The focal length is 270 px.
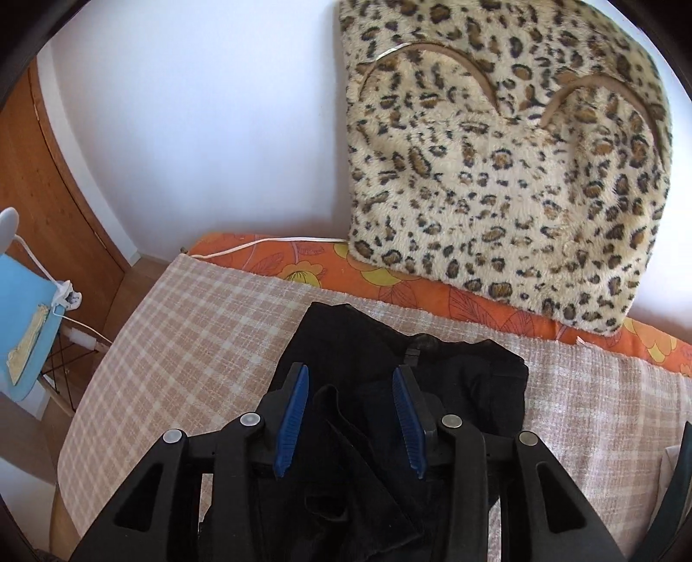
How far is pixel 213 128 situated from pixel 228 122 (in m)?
0.05

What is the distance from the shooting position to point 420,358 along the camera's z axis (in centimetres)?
22.3

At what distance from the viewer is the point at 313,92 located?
0.886 ft

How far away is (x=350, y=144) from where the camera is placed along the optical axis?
0.26 metres

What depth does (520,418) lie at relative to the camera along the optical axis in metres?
0.17

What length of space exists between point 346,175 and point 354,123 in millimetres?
132

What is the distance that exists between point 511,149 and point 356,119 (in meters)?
0.16

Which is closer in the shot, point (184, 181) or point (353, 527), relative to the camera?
point (353, 527)

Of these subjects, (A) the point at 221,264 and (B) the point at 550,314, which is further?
(A) the point at 221,264

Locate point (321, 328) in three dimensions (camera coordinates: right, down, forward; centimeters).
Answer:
(-2.6, 2.7, 25.4)

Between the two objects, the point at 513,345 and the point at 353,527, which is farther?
the point at 513,345

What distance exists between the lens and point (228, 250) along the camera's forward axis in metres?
0.41

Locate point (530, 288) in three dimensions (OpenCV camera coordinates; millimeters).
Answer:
(185, -12, 227)

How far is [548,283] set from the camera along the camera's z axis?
216mm

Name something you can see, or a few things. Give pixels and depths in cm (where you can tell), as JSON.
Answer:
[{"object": "blue chair", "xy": [22, 302]}, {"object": "leopard-print cushion", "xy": [510, 164], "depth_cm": 18.9}, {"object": "orange flowered bedding", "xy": [302, 263], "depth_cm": 35.1}]

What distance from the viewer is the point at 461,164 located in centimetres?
21.2

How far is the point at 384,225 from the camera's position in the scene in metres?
0.28

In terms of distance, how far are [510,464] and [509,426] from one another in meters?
0.14
